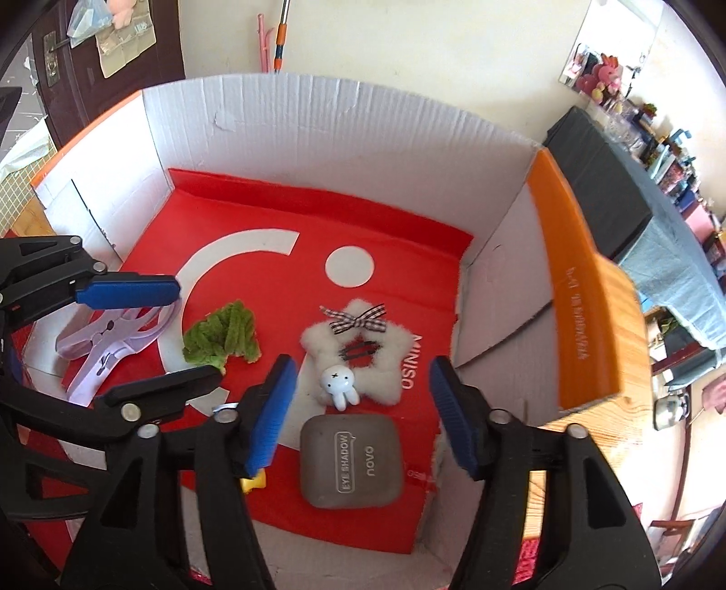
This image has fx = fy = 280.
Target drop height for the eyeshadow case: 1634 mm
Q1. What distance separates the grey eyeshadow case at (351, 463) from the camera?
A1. About 106 mm.

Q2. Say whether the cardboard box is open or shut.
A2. The cardboard box is open.

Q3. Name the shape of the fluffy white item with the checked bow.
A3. A star

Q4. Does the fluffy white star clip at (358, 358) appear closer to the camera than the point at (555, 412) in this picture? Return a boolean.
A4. False

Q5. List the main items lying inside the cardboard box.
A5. A purple clip, a green leafy piece, a fluffy white star with a small figure and bow, a grey case, and a small yellow item partly hidden by the gripper.

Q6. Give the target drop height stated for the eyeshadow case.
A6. 1634 mm

